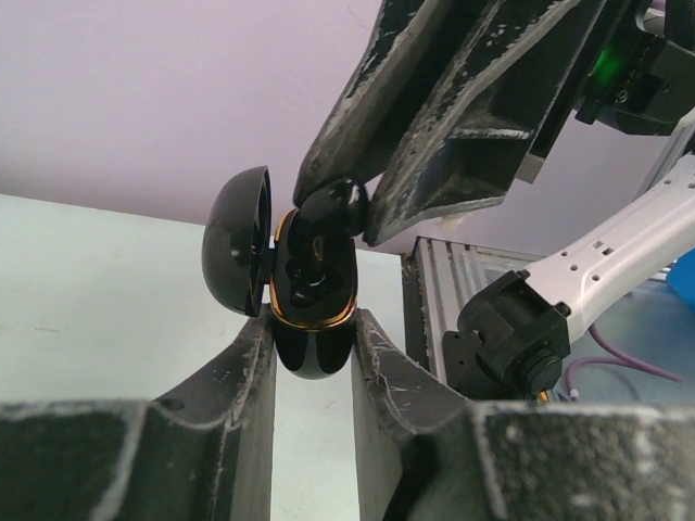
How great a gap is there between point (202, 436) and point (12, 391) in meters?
0.483

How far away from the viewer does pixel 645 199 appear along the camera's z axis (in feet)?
1.334

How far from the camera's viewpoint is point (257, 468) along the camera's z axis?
83 millimetres

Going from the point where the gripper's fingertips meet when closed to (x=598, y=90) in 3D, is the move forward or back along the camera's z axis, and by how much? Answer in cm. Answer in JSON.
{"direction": "forward", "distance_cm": 9.0}

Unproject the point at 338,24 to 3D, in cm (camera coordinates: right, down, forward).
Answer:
(-1.2, -28.9, 56.9)

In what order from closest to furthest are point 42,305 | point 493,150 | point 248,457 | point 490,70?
point 248,457 < point 490,70 < point 493,150 < point 42,305

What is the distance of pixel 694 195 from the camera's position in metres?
0.387

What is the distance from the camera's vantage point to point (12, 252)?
0.565 metres

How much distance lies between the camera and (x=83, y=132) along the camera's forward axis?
65.7 cm

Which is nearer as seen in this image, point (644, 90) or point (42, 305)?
point (644, 90)

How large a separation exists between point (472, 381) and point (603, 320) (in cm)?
28.9

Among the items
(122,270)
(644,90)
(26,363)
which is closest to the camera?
(644,90)

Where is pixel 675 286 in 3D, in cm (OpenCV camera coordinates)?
(48.7, 3.8, 70.9)

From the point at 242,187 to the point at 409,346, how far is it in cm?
45.9

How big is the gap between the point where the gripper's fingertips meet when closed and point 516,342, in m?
0.276

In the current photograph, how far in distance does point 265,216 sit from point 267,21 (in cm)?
53.8

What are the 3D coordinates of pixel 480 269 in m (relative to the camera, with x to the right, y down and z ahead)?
(0.194, 0.014, 0.693)

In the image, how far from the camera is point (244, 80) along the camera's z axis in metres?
0.610

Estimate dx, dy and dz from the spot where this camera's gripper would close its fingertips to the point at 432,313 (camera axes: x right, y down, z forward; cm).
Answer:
(11.6, 4.9, 44.7)

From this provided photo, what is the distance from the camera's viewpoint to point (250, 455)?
0.075m

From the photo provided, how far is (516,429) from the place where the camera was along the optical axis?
0.034 m

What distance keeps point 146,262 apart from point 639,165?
0.679 metres

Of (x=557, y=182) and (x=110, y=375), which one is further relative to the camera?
(x=557, y=182)

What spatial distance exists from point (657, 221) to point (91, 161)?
0.711 metres

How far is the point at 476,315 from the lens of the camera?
412mm

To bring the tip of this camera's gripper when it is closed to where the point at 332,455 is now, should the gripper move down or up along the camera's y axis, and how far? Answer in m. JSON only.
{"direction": "down", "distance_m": 0.157}

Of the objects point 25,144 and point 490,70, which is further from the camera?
point 25,144
